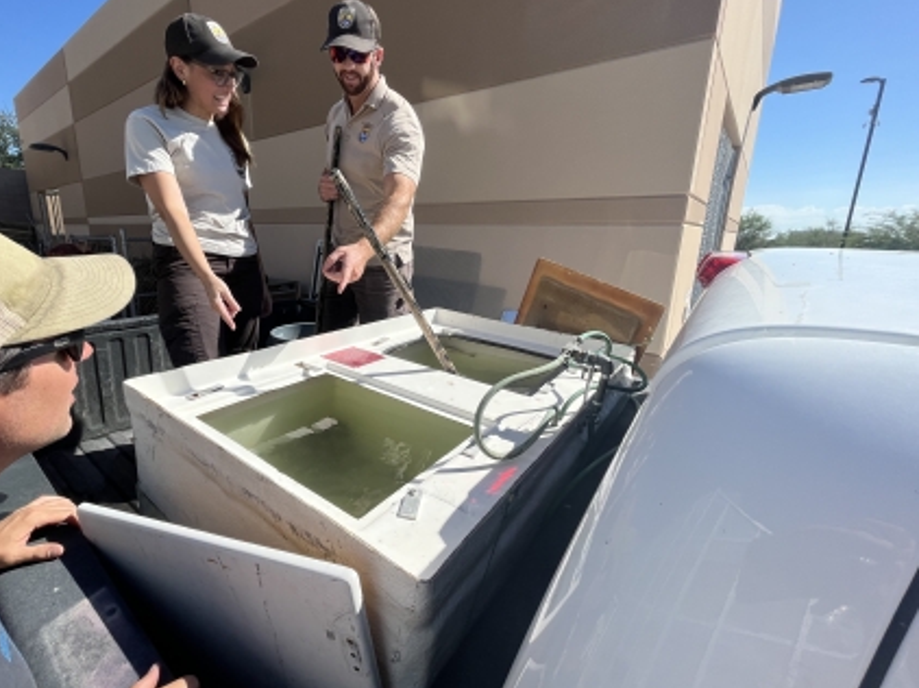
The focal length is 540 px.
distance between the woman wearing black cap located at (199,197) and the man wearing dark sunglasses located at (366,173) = 0.5 m
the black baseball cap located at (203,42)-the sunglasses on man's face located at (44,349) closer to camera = the sunglasses on man's face
